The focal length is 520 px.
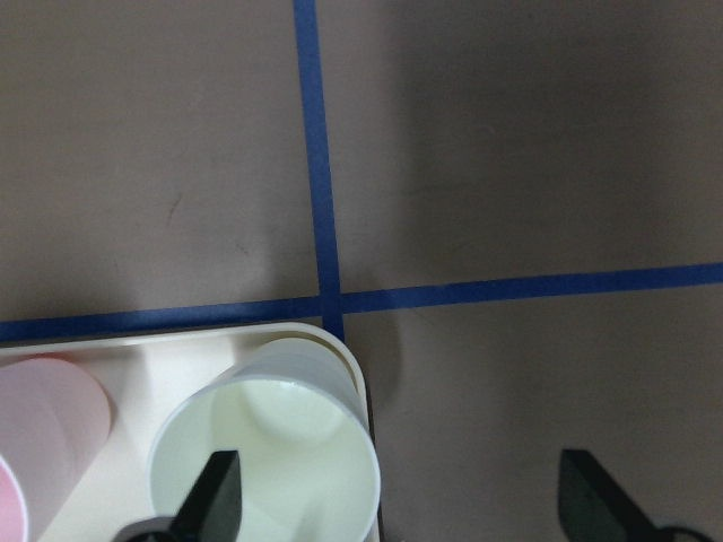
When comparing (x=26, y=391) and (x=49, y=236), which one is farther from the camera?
(x=49, y=236)

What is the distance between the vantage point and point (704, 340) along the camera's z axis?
9.63 inches

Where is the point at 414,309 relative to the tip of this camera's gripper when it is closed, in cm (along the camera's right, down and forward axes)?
(1.0, -4.0, 7.9)

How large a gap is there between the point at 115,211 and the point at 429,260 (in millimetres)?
141

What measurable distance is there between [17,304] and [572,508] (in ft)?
0.779

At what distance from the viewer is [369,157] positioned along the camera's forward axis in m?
0.229

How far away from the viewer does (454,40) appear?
22.2 centimetres

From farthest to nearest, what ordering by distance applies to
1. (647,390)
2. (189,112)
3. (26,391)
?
(647,390)
(189,112)
(26,391)

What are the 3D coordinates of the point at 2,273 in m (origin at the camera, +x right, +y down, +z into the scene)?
(-0.162, 0.002, 0.232)

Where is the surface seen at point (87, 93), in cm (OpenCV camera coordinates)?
(-11.9, -7.5, 22.2)

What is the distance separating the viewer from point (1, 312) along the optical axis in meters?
0.235

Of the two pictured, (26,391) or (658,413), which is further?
(658,413)

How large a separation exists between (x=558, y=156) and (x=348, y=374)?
0.438ft

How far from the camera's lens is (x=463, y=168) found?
230mm

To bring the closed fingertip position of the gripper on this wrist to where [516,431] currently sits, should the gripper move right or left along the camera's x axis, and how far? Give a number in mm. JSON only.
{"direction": "right", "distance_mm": 60}

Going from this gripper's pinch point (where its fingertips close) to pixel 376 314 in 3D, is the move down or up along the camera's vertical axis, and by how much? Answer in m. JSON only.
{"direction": "up", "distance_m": 0.038}

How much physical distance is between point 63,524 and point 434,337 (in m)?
0.199

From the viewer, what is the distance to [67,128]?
22.4 centimetres

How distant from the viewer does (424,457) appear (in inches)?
9.88

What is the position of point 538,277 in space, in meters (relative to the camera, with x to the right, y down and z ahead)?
(0.078, 0.003, 0.238)

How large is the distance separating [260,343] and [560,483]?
0.456 ft

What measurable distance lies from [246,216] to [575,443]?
0.188 m

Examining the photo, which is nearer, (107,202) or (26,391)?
(26,391)

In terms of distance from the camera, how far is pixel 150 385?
0.239 m

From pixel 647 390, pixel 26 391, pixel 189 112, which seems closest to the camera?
pixel 26 391

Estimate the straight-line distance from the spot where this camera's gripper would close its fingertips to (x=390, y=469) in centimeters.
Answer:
9.9

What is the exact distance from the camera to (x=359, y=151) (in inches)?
8.99
